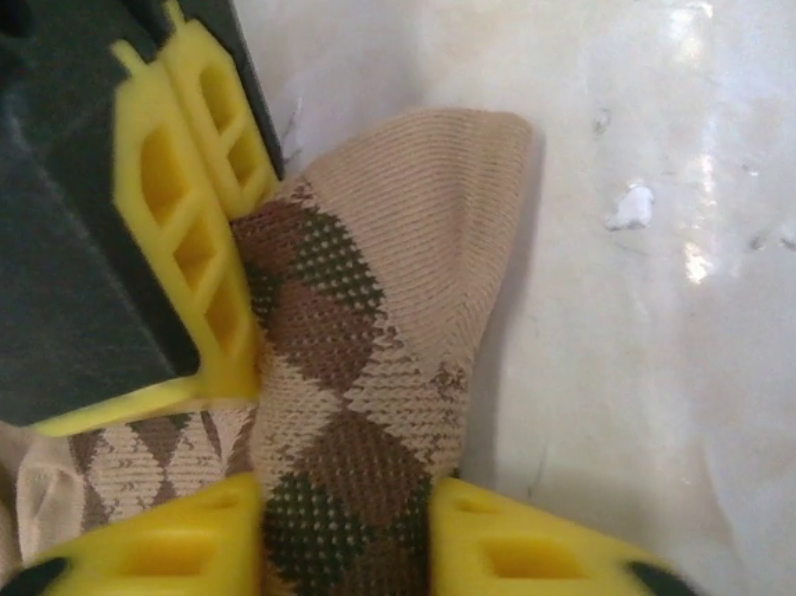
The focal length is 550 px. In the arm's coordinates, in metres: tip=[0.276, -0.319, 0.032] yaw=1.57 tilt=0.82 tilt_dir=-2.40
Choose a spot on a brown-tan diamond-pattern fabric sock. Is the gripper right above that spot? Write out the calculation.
Brown-tan diamond-pattern fabric sock: pixel (375, 255)
Going straight down, the gripper lands at: (347, 504)
Error right in the image ~ 0.010 m
Error up in the image ~ 0.041 m
Image right, in the arm's axes = (cos(yaw), sin(yaw)) = (cos(1.57), sin(1.57)) = (0.001, 1.000)
Image up, in the arm's axes = (-sin(yaw), cos(yaw)) = (-1.000, 0.001)
Move = error right * image right + error up * image up = 0.010 * (0.001, 1.000) + 0.041 * (-1.000, 0.001) = (-0.041, 0.010) m
Goal = tip + move = (0.276, -0.319) + (-0.041, 0.010) = (0.235, -0.309) m
Length of the move = sqrt((-0.041)**2 + 0.010**2) = 0.042 m
Lined up (within 0.02 m)? 0.042 >= 0.02, so no
